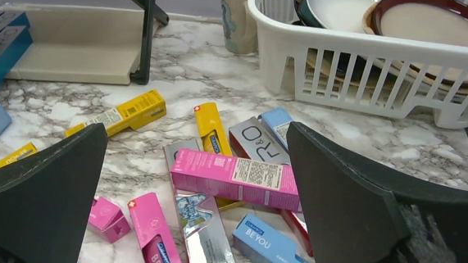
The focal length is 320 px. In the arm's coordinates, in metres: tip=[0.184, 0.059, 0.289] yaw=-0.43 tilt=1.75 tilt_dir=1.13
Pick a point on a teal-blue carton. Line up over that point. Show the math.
Teal-blue carton: at (261, 243)
Going straight down, the gripper lands: below the picture
Error right in the picture ~ 0.048 m
Error up in the picture ~ 0.055 m
Picture right, in the arm's axes = (cos(yaw), sin(yaw)) = (cos(-0.43), sin(-0.43)) = (0.909, -0.417)
Picture up, in the arm's axes = (-sin(yaw), cos(yaw)) = (0.417, 0.909)
Move = error right * picture right + error up * picture up = 0.048 * (0.909, -0.417) + 0.055 * (0.417, 0.909) = (0.067, 0.030) m
Goal = tip + move = (0.184, 0.059) + (0.067, 0.030) = (0.251, 0.089) m
Distance to move = sqrt(0.067**2 + 0.030**2) = 0.073 m
Lined up to begin with (within 0.02 m)? 0.073 >= 0.02, so no
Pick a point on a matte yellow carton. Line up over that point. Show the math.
Matte yellow carton: at (146, 108)
Going straight down, the gripper lands: below the picture
Error right in the picture ~ -0.107 m
Error up in the picture ~ 0.276 m
Picture right, in the arm's axes = (cos(yaw), sin(yaw)) = (cos(-0.43), sin(-0.43)) = (0.909, -0.417)
Picture up, in the arm's axes = (-sin(yaw), cos(yaw)) = (0.417, 0.909)
Move = error right * picture right + error up * picture up = -0.107 * (0.909, -0.417) + 0.276 * (0.417, 0.909) = (0.018, 0.296) m
Goal = tip + move = (0.184, 0.059) + (0.018, 0.296) = (0.202, 0.355) m
Distance to move = sqrt(0.018**2 + 0.296**2) = 0.297 m
Lined up to begin with (within 0.02 m)? 0.297 >= 0.02, so no
